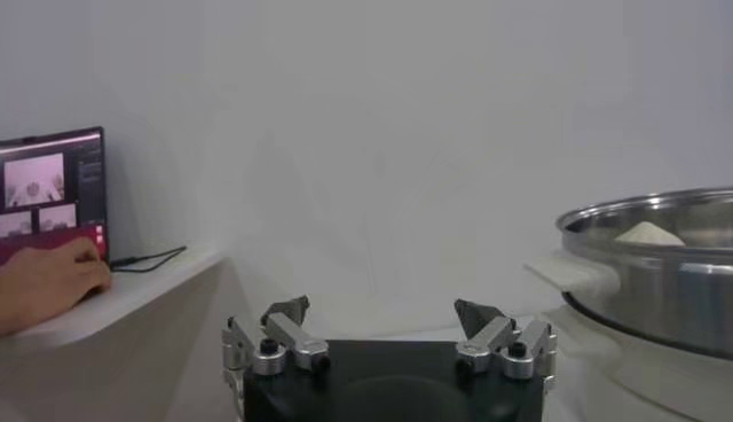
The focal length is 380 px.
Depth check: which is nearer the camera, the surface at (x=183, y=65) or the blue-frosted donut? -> not in frame
Of the two, the surface at (x=663, y=223) and the surface at (x=278, y=271), which one is farther back? -> the surface at (x=278, y=271)
How much is the distance from the surface at (x=416, y=125) to the surface at (x=428, y=67)? -> approximately 10.0 centimeters
Find the bun and give the pixel. -> (x=649, y=233)
